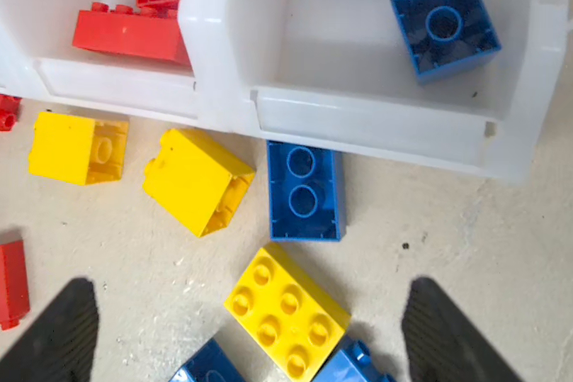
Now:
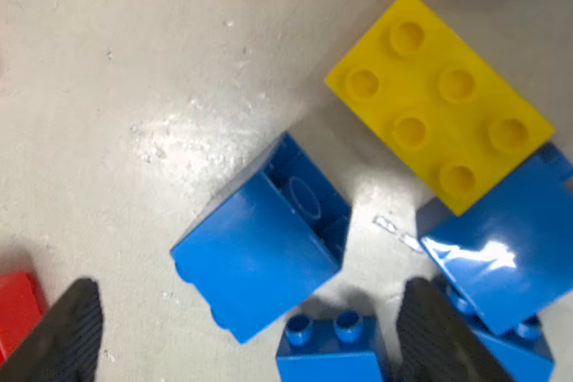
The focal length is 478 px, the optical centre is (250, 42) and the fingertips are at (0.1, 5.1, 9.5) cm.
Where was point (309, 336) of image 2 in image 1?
out of view
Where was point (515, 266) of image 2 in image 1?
out of view
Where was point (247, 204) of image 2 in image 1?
out of view
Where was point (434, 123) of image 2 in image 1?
[282, 326]
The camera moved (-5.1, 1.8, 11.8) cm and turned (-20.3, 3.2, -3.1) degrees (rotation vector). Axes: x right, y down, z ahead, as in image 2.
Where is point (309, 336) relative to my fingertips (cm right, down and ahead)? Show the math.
In image 1: out of view, so can't triangulate
Estimated depth ≈ 15.4 cm
Right of the camera ≈ 1.9 cm
Down from the camera ≈ 8.8 cm
Offset = (right, down, depth) − fingertips = (1.9, 8.8, 15.4) − (0.1, 5.1, 9.5) = (1.8, 3.7, 5.9) cm
Between the fingers? no
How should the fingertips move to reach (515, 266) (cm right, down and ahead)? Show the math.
In image 1: out of view, so can't triangulate
Estimated depth ≈ 12.6 cm
Right of the camera ≈ 7.0 cm
Down from the camera ≈ 5.5 cm
Offset = (right, down, depth) − fingertips = (7.0, 5.5, 12.6) − (0.1, 5.1, 9.5) = (6.9, 0.4, 3.1) cm
Between the fingers? no
